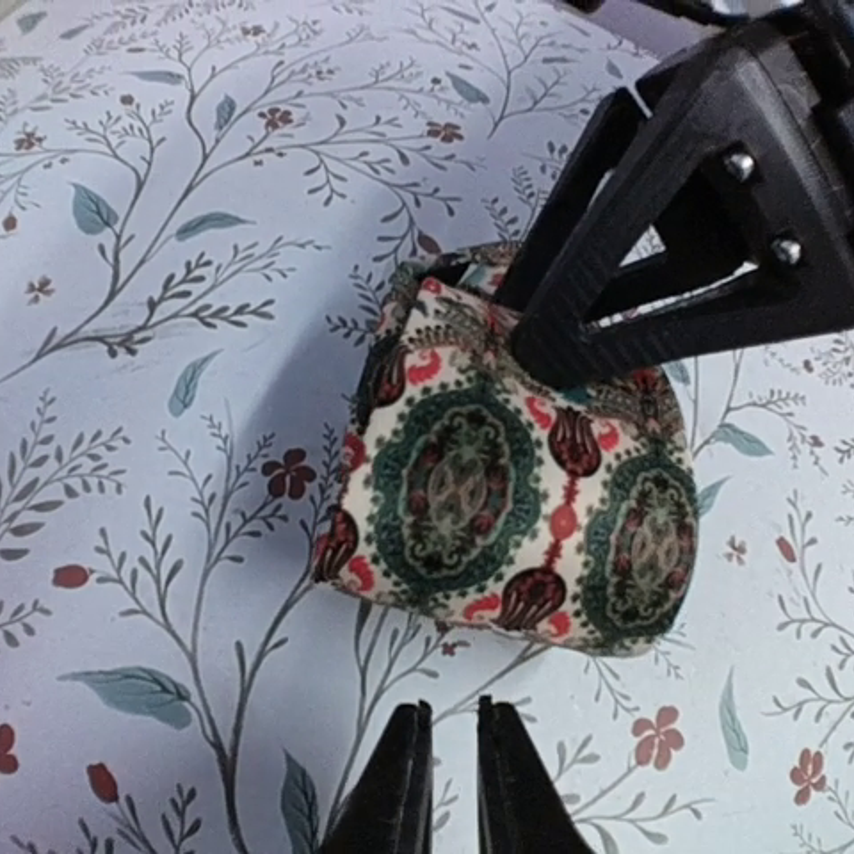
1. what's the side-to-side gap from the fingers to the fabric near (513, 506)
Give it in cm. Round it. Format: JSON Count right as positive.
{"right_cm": 1}
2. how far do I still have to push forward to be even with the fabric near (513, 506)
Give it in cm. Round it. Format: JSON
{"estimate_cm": 3}
